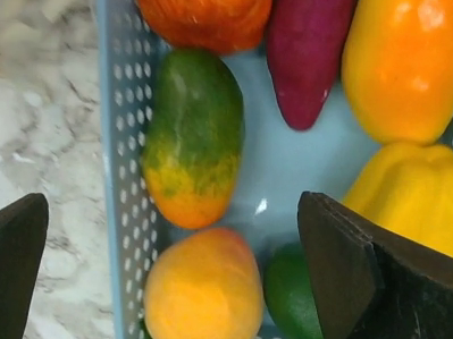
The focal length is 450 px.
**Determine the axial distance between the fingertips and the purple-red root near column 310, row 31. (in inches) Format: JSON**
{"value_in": 5.0}

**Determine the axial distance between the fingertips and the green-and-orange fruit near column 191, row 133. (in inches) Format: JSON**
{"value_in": 3.6}

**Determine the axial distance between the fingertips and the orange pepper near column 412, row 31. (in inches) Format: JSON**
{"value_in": 4.2}

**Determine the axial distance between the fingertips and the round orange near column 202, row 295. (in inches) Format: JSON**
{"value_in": 0.8}

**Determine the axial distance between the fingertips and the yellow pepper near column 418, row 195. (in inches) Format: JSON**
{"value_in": 1.7}

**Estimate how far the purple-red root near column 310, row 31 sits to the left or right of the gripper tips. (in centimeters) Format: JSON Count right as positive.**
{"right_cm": 7.4}

